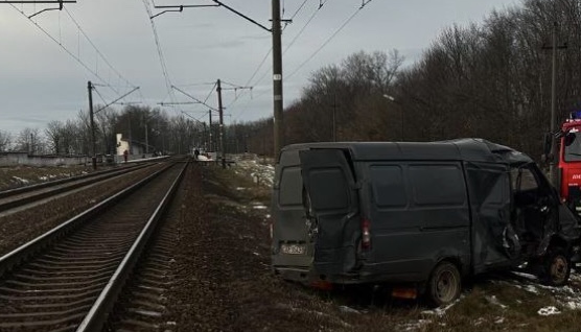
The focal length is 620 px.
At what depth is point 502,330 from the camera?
7.24m

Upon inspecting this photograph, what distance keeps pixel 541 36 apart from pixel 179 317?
46.3 meters

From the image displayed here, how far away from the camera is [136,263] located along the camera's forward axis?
11.4 meters

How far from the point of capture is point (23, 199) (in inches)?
1025

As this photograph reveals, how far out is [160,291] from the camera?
30.5 feet

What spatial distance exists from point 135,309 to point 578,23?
45768 millimetres

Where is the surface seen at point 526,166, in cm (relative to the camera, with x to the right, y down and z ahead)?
(385, 1, 983)

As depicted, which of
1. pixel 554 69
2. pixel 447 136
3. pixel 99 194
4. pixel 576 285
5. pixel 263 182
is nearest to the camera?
pixel 576 285

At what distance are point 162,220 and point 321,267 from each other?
11064 mm

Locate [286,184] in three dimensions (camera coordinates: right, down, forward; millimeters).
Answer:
(-43, 279, 9521)

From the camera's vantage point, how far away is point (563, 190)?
13.1 metres

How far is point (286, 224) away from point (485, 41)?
52.7 metres

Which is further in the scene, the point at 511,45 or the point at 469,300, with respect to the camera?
the point at 511,45

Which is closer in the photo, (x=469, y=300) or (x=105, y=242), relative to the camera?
(x=469, y=300)

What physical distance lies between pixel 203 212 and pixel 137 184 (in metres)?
15.1

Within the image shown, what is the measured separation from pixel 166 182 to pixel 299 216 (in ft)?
103

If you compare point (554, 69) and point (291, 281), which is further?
point (554, 69)

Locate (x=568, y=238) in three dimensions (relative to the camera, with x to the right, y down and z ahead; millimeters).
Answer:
(4749, 1241, 10174)

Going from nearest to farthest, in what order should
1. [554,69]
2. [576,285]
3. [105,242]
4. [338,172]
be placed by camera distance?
[338,172] < [576,285] < [105,242] < [554,69]

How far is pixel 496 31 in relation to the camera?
5464cm

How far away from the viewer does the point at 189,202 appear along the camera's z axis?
2510 centimetres

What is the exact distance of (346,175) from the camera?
822cm

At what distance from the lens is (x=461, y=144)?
9320 mm
